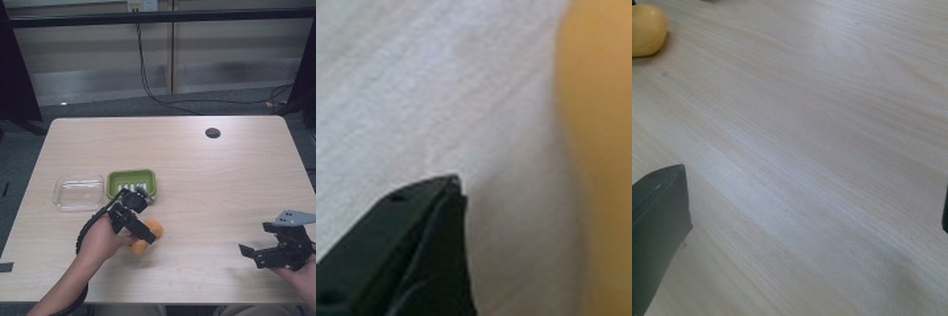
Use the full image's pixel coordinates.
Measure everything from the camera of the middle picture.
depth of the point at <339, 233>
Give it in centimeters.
11.8 cm.

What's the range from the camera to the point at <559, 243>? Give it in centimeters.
11.6 cm.

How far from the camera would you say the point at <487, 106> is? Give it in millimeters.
118 mm.

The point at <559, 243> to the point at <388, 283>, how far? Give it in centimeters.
4.8 cm.

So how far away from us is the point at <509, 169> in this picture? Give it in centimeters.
11.7 cm.

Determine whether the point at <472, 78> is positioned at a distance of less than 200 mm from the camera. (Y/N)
Y.

